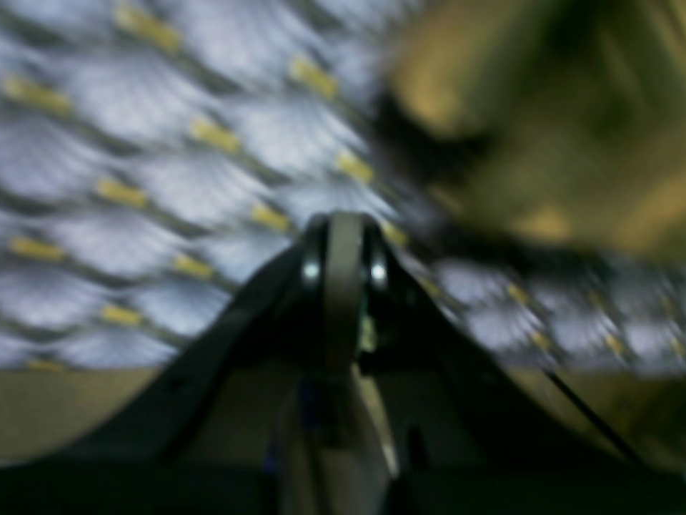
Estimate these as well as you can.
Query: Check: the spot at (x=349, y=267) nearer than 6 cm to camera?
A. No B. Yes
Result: A. No
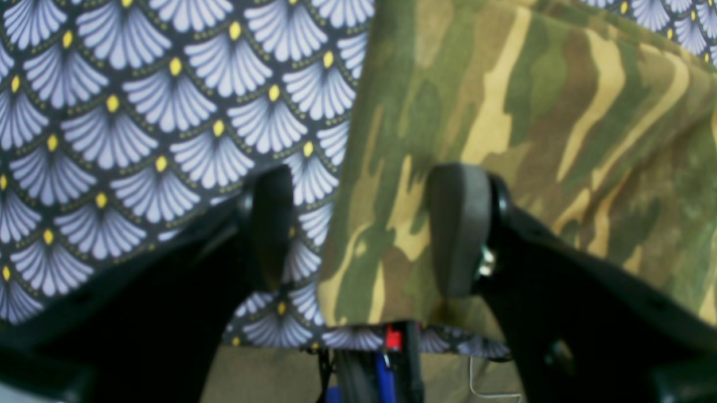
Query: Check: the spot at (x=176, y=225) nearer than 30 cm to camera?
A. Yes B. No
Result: A. Yes
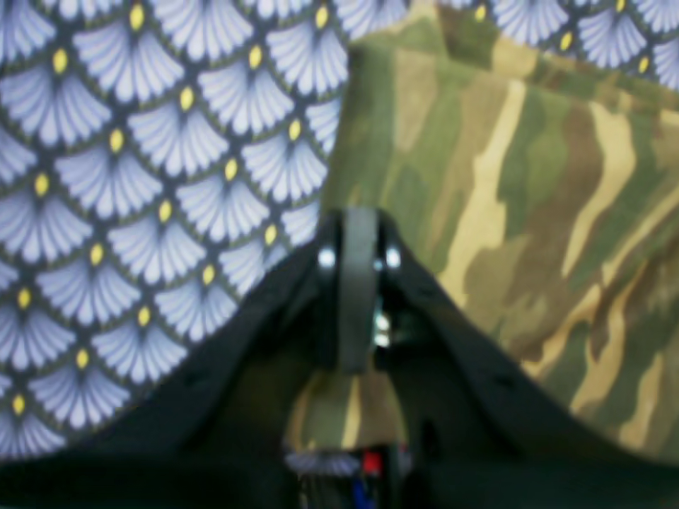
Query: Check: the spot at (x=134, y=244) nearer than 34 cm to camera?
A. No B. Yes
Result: B. Yes
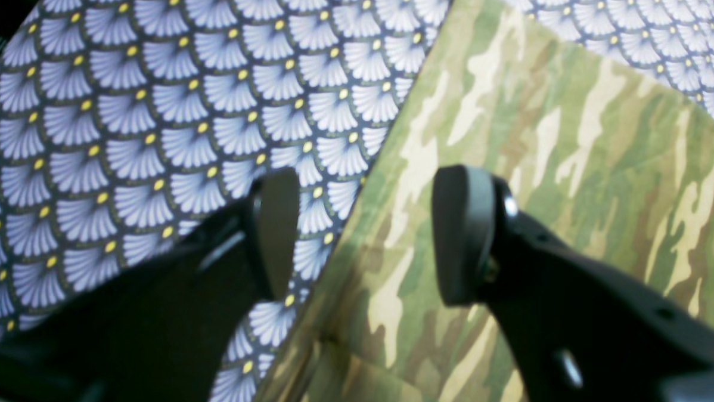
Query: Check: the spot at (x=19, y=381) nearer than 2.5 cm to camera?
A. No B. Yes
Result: A. No
